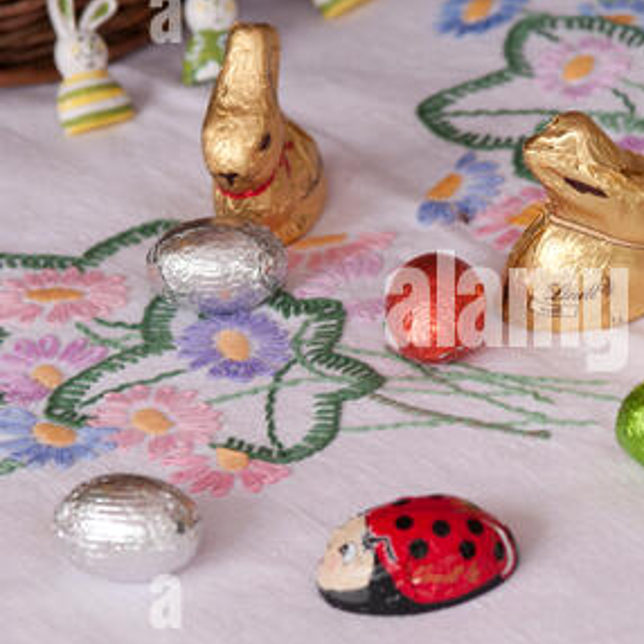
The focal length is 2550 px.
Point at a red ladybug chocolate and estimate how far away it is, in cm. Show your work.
Pixel: (415, 557)
Edges: (318, 573), (512, 541)
Size in pixels = sqrt((512 - 318)**2 + (573 - 541)**2) = 197 px
Physical size ~ 4.1 cm
Distance = focal length * physical size / size in pixels = 2550 * 4.1 / 197 = 53.1 cm
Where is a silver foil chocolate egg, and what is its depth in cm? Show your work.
Pixel: (127, 528)
Edges: (55, 523), (199, 532)
Size in pixels = sqrt((199 - 55)**2 + (532 - 523)**2) = 144 px
Physical size ~ 3.0 cm
Distance = focal length * physical size / size in pixels = 2550 * 3.0 / 144 = 53.1 cm
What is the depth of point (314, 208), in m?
0.660
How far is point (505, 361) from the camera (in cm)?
60.7
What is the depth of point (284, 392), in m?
0.599
